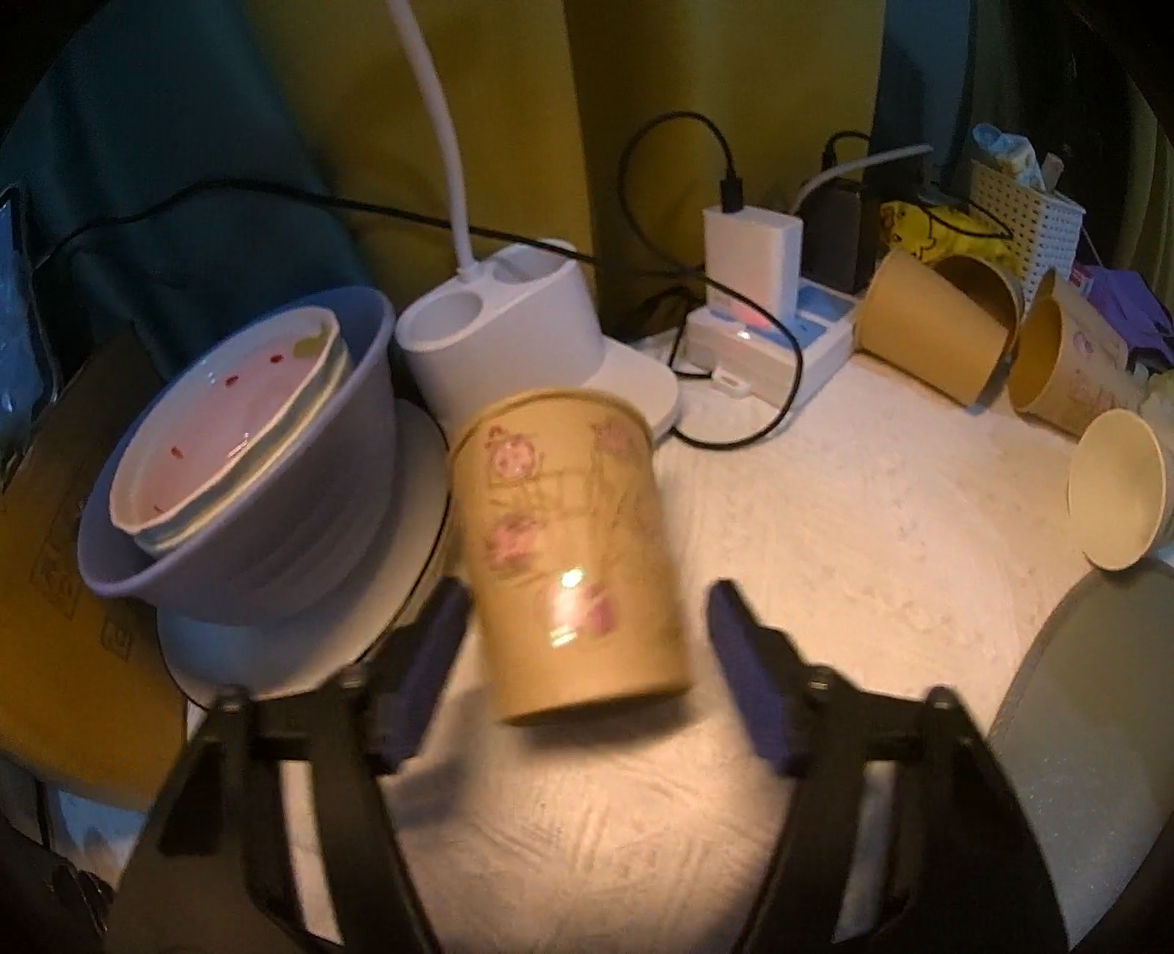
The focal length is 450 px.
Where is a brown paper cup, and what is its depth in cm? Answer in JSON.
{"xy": [572, 574], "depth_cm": 10.1}
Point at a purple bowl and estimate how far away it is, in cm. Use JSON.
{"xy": [291, 538], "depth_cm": 11.1}
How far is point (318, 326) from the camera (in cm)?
15.4
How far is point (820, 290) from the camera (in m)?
0.212
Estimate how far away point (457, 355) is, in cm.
16.3
